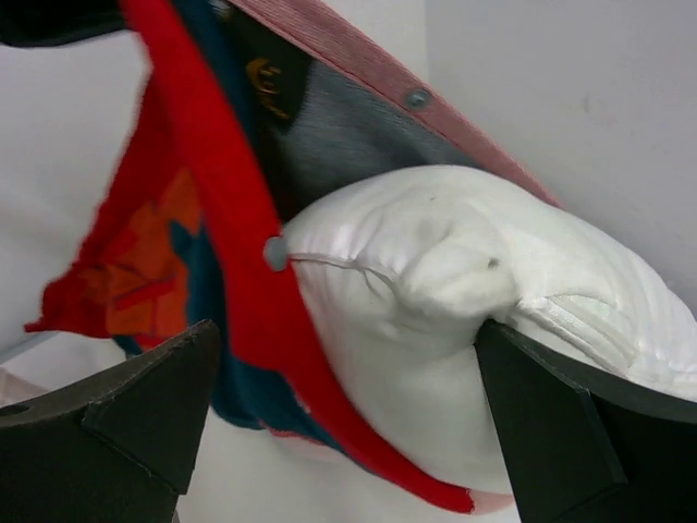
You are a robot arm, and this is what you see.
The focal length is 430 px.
The spot at [512, 427] lies at roughly 11.8 centimetres from the camera.
The range from the camera to the spot at [182, 390] is 11.5 centimetres.
In camera coordinates, the spot at [361, 493] has a depth of 53.2 centimetres.
Seen from the camera, of the spot at [63, 500] and the spot at [476, 482] the further one is the spot at [476, 482].
Seen from the camera, the spot at [272, 446] lies at a depth of 58.9 centimetres.
The actual distance between the spot at [272, 446] and the spot at [63, 500] is close to 56.4 centimetres.
The distance from the camera to the spot at [432, 460] comes out to 15.0 centimetres.
Measured in 3D, the distance from the spot at [432, 460] to the spot at [361, 493] is 43.9 centimetres.
